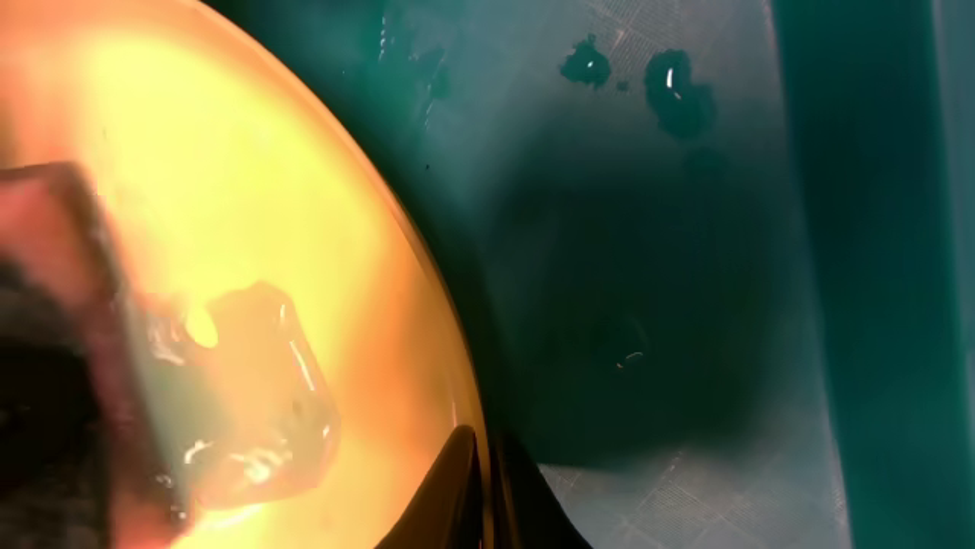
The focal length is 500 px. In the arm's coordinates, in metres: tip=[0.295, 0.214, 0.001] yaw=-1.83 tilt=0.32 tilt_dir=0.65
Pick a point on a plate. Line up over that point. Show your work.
Plate: pixel (229, 168)
Where the gripper would land: (490, 437)
Error right in the image: about -0.054 m
Error up in the image: about 0.053 m
Image right, in the arm's axes = (cos(yaw), sin(yaw)) = (cos(-1.83), sin(-1.83)) = (-0.256, -0.967)
Image up, in the arm's axes = (-sin(yaw), cos(yaw)) = (0.967, -0.256)
Move = error right * image right + error up * image up = -0.054 * (-0.256, -0.967) + 0.053 * (0.967, -0.256) = (0.065, 0.039) m
Target = tip + move = (0.295, 0.214) + (0.065, 0.039) = (0.360, 0.253) m
Distance to move = sqrt(0.065^2 + 0.039^2) = 0.076 m
Lined up before moving (within 0.02 m)? 0.076 >= 0.02, so no
